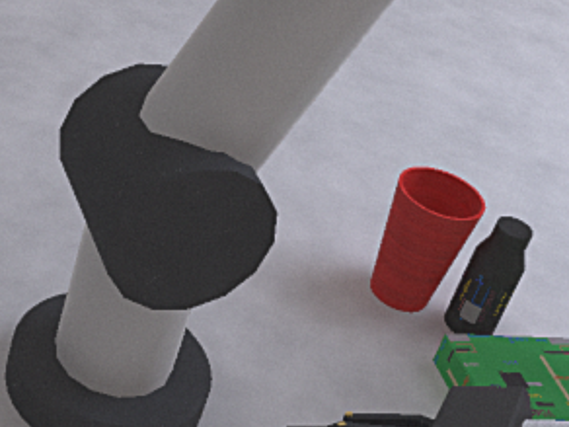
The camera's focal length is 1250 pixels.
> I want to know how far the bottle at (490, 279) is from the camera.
103.9 cm or so.
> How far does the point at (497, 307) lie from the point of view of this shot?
Maybe 105.5 cm.
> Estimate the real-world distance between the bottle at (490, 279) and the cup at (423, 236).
approx 6.5 cm
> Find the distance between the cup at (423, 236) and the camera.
Around 102.7 cm.
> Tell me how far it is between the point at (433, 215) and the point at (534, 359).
Roughly 14.0 cm in a straight line.
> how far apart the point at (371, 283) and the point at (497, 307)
Roughly 10.7 cm.
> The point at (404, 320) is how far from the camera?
About 106.9 cm.
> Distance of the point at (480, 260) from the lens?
It's 104.0 cm away.
